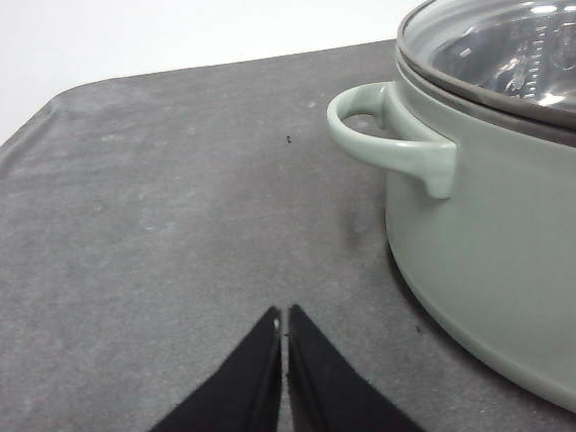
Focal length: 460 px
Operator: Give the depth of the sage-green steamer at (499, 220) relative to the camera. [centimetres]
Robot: ~16.8 centimeters
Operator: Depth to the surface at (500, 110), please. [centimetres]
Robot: ~15.3 centimeters
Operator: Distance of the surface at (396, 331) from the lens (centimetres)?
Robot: ~26.2 centimeters
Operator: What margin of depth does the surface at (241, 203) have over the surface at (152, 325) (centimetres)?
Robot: ~10.0 centimeters
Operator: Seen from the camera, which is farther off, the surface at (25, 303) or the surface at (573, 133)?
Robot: the surface at (25, 303)
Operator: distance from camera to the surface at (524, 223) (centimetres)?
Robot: ~15.9 centimeters
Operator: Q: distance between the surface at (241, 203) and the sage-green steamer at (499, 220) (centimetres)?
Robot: ~25.5 centimeters
